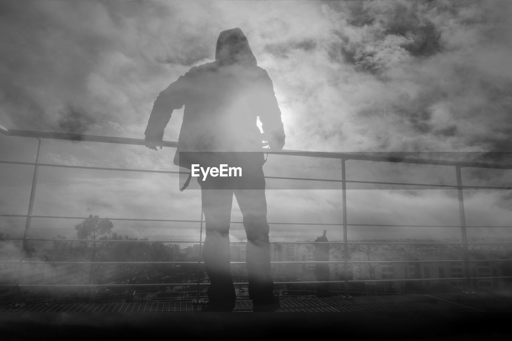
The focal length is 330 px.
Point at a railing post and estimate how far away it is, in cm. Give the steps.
Location: (27, 222)
Endpoints: (17, 302), (40, 139)
Size in pixels = √((40 − 17)² + (302 − 139)²) = 165 px
True size ≈ 109.3 cm
Distance = focal length × true size ÷ size in pixels = 330 × 109.3 ÷ 165 = 218.6 cm
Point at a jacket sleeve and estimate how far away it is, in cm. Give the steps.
Location: (269, 112)
Endpoints: (263, 70), (277, 149)
Size in pixels = √((277 − 263)² + (149 − 70)²) = 80 px
True size ≈ 52.0 cm
Distance = focal length × true size ÷ size in pixels = 330 × 52.0 ÷ 80 = 214.5 cm
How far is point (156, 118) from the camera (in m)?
2.139
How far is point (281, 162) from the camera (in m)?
2.782
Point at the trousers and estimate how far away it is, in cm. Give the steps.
Location: (221, 233)
Endpoints: (233, 303), (243, 168)
Size in pixels = √((243 − 233)² + (303 − 168)²) = 135 px
True size ≈ 82.6 cm
Distance = focal length × true size ÷ size in pixels = 330 × 82.6 ÷ 135 = 201.9 cm
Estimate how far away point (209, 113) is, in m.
2.098
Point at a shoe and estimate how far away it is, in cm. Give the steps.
Location: (217, 306)
Endpoints: (202, 306), (234, 306)
Size in pixels = 234 − 202 = 32 px
True size ≈ 18.4 cm
Distance = focal length × true size ÷ size in pixels = 330 × 18.4 ÷ 32 = 189.7 cm
